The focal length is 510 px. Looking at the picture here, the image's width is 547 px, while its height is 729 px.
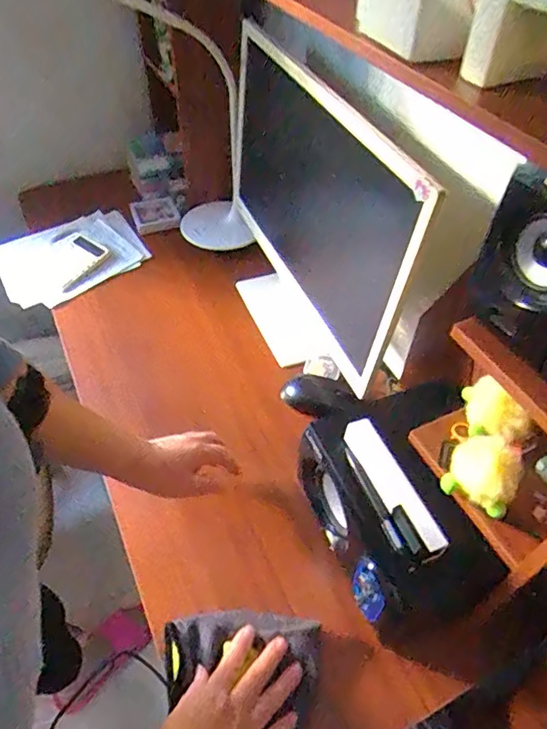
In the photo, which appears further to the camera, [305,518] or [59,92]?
[59,92]

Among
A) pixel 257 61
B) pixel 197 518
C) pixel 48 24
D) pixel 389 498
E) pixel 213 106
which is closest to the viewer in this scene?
pixel 389 498

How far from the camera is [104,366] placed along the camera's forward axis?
0.839m

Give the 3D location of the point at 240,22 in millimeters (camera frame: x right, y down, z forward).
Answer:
(-50, -526, 783)

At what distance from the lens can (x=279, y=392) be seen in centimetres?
79.5

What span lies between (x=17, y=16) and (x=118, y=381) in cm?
84.0

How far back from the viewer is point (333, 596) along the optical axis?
59.4 centimetres

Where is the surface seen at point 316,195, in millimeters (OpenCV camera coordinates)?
(66, -257, 775)

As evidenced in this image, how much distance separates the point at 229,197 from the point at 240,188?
0.167 ft

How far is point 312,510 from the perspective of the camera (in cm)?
65.6

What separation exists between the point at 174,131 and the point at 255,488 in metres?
0.746

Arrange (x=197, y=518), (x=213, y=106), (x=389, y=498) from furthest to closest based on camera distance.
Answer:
(x=213, y=106) > (x=197, y=518) > (x=389, y=498)

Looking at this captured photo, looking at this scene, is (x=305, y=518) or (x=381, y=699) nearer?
(x=381, y=699)

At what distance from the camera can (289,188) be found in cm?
81.7

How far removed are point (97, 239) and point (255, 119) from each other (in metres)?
0.417

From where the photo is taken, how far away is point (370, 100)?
679mm

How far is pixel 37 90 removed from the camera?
110.7 cm

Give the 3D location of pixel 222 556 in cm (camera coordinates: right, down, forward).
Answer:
(-6.2, 23.6, 62.8)

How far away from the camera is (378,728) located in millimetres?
506

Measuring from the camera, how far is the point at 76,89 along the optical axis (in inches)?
42.97

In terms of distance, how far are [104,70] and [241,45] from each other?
0.415m

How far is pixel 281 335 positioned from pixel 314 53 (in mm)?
438

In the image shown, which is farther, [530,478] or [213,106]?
[213,106]
